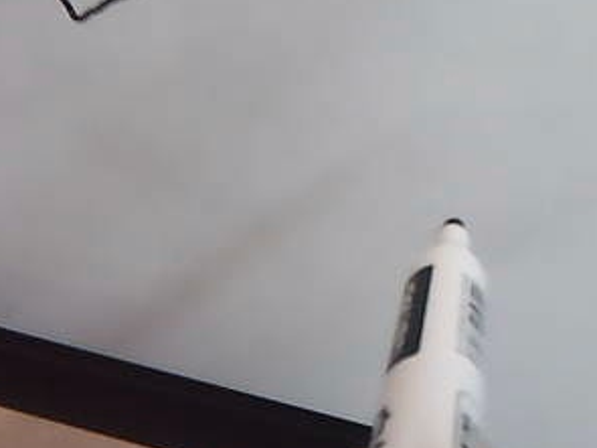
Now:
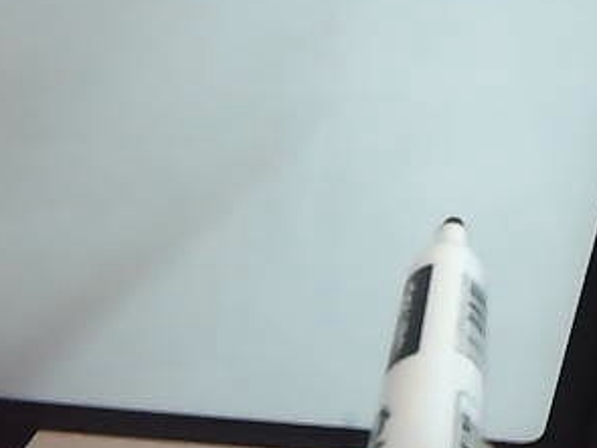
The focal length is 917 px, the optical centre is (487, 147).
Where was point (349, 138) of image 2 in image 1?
out of view
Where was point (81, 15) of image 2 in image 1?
[484, 70]
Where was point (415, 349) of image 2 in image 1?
on the gripper
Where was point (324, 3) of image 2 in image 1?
out of view
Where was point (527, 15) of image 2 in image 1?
out of view
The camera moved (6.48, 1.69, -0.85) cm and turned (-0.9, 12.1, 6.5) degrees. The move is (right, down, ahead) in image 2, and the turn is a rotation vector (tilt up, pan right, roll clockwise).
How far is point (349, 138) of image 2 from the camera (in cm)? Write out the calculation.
Match in image 1: out of view, so can't triangulate
Depth: about 32.4 cm
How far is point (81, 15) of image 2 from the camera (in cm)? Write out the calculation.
Match in image 1: (484, 70)
Lens distortion: small
Corrected for the turn = (484, 70) rotated by (0.9, -12.1, -6.5) degrees = (278, 65)
Shift in x = 278 - 81 = 197 px
Pixels from centre = 278 - 487 = -209 px
Depth = (focal length * move right - pixels from centre * move ahead) / shift = (917 * 6.48 - (-209) * (-0.85)) / 197 = (5942.16 - 177.65) / 197 = 5764.51 / 197 = 29.3 cm
